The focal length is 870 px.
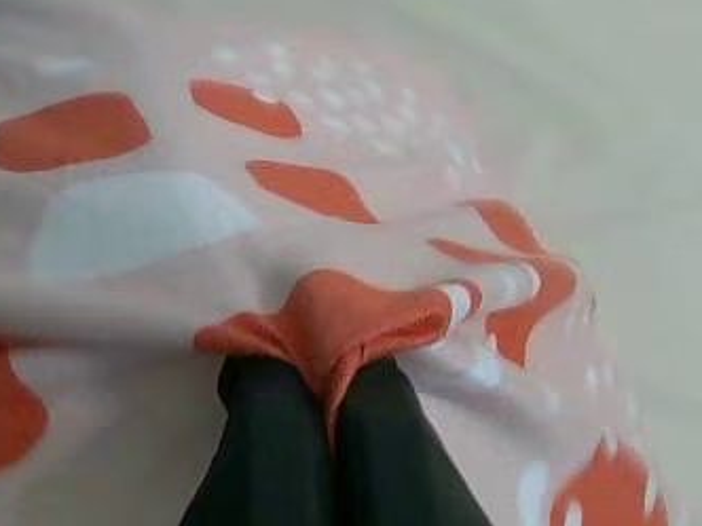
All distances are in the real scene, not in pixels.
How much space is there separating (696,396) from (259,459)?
0.459 meters

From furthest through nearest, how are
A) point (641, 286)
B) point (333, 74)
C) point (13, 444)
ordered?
point (641, 286) > point (333, 74) > point (13, 444)

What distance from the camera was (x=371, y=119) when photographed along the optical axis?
0.235 metres

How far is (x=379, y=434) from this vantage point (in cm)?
8.1

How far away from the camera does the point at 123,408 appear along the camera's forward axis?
0.110m

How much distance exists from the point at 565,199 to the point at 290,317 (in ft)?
1.577

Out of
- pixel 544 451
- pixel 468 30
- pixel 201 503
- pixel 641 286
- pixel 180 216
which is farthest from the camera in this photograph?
pixel 468 30

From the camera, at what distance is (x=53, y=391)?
11.1cm

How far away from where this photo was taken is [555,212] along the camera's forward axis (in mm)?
547

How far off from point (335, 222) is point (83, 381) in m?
0.048

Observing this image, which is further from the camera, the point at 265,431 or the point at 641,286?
the point at 641,286

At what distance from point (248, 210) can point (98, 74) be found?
64 millimetres

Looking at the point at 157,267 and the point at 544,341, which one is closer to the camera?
the point at 157,267

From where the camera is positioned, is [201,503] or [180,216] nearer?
[201,503]

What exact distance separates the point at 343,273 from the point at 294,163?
7.1cm

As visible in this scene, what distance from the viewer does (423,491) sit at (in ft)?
0.249

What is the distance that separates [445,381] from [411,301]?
0.022 metres

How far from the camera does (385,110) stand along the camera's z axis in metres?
0.249

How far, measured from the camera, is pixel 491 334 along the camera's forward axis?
144 millimetres

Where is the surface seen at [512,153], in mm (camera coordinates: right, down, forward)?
(103, -71, 570)

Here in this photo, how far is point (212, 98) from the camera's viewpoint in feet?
0.606

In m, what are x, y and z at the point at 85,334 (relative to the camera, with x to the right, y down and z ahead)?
(-0.035, 0.010, 0.112)

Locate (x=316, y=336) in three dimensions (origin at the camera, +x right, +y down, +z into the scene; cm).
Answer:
(-0.4, 0.8, 9.6)
